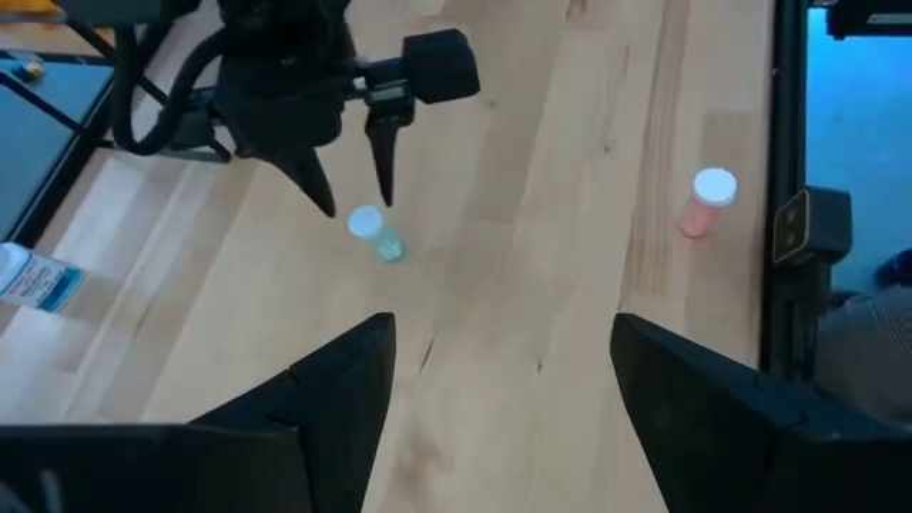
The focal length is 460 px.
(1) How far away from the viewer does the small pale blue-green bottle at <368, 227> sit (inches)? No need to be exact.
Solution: Around 14 inches
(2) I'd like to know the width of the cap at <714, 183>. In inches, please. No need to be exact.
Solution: Around 1 inch
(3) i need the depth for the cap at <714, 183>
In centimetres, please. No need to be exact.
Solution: Around 31 centimetres
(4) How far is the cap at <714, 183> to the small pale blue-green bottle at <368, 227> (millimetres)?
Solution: Around 249 millimetres
